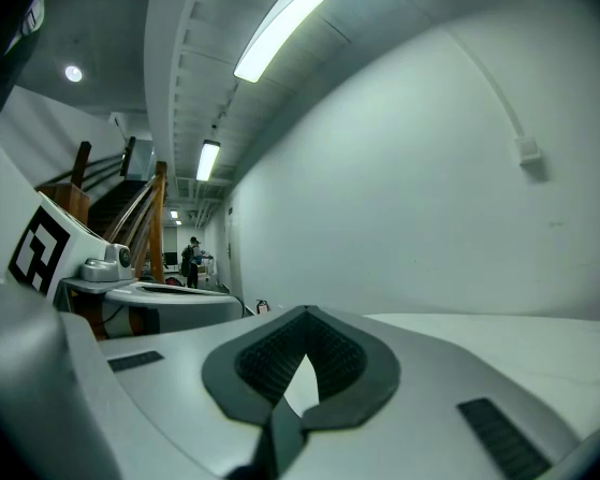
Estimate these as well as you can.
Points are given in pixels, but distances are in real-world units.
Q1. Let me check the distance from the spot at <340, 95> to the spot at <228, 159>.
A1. 2.33 m

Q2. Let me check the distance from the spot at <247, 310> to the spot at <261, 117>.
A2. 2.85 m

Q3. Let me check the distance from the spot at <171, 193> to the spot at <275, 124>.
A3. 3.35 m

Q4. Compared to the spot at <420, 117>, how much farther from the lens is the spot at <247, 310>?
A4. 2.07 m

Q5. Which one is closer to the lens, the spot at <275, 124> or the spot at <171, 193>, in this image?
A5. the spot at <275, 124>

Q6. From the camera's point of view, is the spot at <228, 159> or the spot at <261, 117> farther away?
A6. the spot at <228, 159>

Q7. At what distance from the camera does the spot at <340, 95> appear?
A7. 0.86 m

